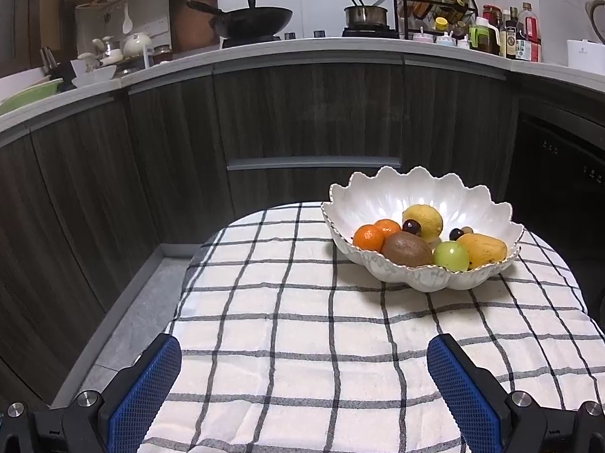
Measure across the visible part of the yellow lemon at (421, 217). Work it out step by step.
True size ~ 5.8 cm
Endpoints: (409, 206), (440, 234)
Size in the image = sqrt((440 - 409)**2 + (234 - 206)**2) = 42 px
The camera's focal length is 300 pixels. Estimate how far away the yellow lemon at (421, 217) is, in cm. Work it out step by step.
Depth = focal length * true size / size in the image = 300 * 5.8 / 42 = 41.4 cm
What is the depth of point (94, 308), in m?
0.81
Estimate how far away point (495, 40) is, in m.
0.78
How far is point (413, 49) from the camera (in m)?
0.69
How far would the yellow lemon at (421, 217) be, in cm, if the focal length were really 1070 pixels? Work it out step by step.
Depth = focal length * true size / size in the image = 1070 * 5.8 / 42 = 147.8 cm
